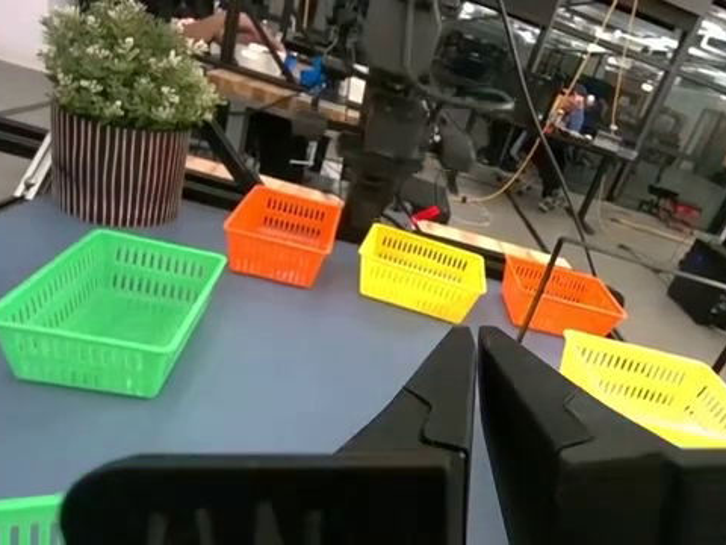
The real-world width of the yellow basket at (422, 274) is close to 0.145 m.
From the lens, the green basket at (114, 286) is about 0.439 m away.
Of the yellow basket at (422, 274) and the orange basket at (282, 224), the one sitting further away is the orange basket.
